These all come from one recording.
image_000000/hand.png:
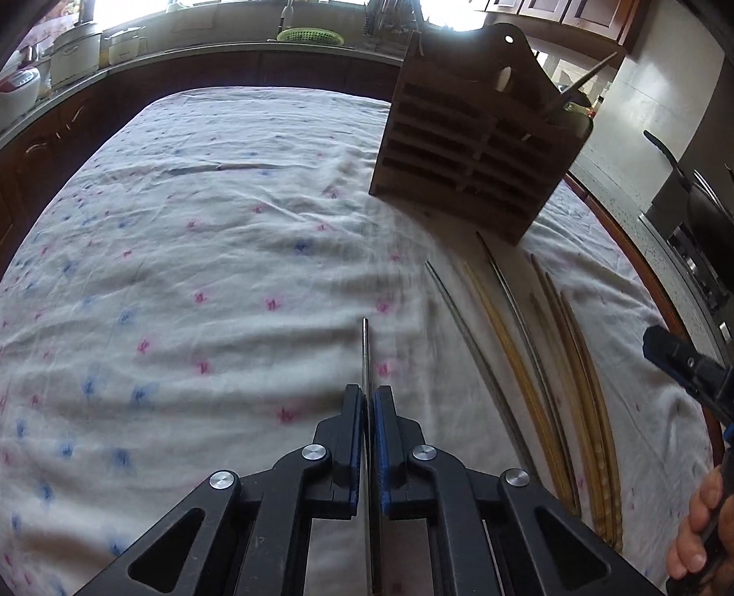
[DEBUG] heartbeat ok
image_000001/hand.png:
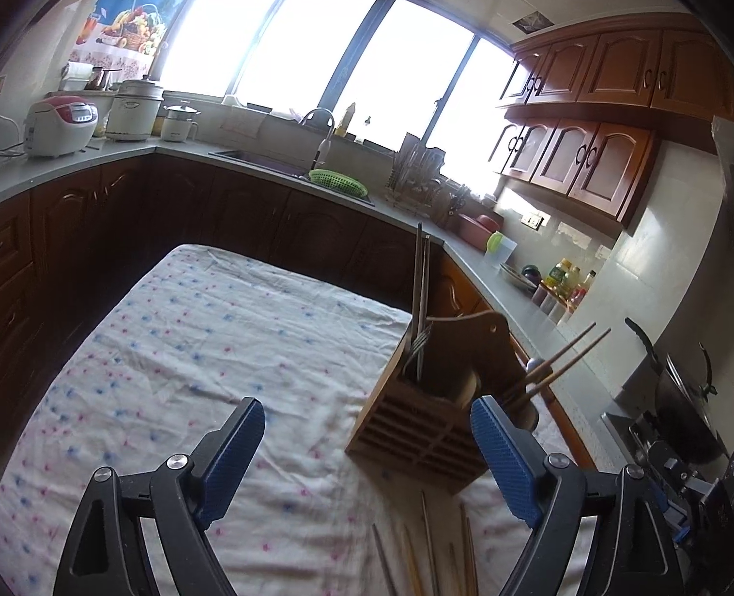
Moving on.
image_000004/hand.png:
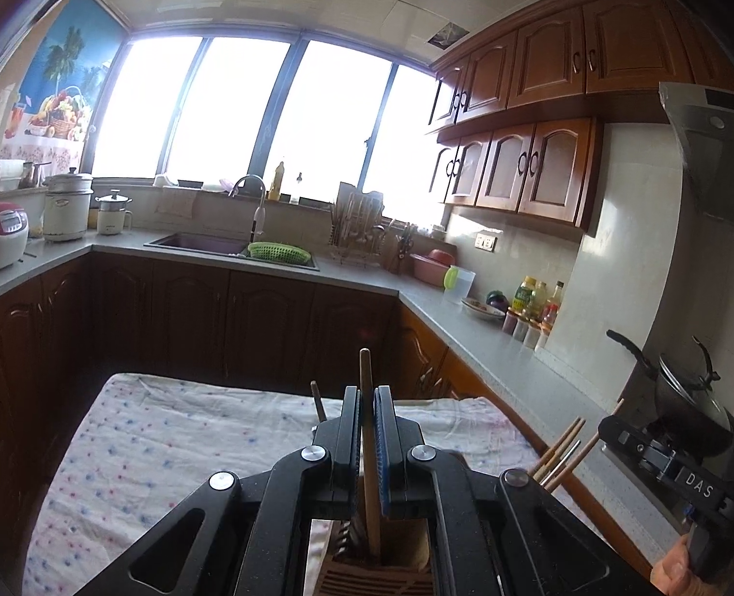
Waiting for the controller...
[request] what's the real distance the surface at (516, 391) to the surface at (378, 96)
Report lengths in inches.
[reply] 74.5in.
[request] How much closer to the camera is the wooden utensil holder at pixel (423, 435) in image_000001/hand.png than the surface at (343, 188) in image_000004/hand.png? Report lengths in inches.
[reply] 50.5in.
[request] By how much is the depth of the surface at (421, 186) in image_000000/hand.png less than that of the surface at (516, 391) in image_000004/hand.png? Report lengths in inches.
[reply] 15.0in.
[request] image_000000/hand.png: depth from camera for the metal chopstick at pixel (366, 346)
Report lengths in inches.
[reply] 5.6in.
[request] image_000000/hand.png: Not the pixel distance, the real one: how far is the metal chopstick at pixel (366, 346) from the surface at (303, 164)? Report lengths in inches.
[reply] 7.1in.
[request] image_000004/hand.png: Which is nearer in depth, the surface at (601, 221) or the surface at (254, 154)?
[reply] The surface at (601, 221).
